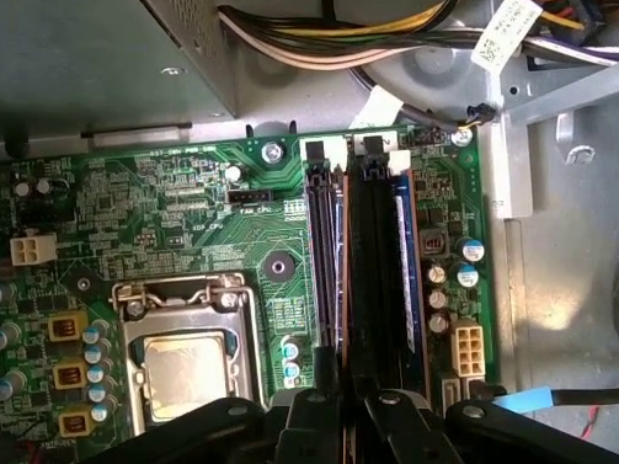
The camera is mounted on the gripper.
Q: Range to the spot at (117, 152)? I need it in inches. Format: JSON
A: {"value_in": 7.2}
Q: What's the z-distance of the spot at (193, 216) from the camera? I need it in inches. Format: JSON
A: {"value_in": 7.3}
Q: If I'm looking through this camera, how far away is the spot at (219, 168)? I need it in inches. Format: JSON
A: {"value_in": 7.2}
Q: Tell me how far into the scene the spot at (292, 145) sits, measured from the camera. I need it in inches. Format: JSON
A: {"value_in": 7.2}
Q: does the spot at (337, 424) sit closer to the lens than the spot at (583, 241) does
Format: JSON
A: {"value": true}
Q: Need depth of the spot at (58, 94) from the camera. I need it in inches. Format: JSON
A: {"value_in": 5.0}
Q: What's the straight distance from the spot at (58, 94) over to the spot at (337, 424)? I need it in inches. Format: JSON
A: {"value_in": 4.3}
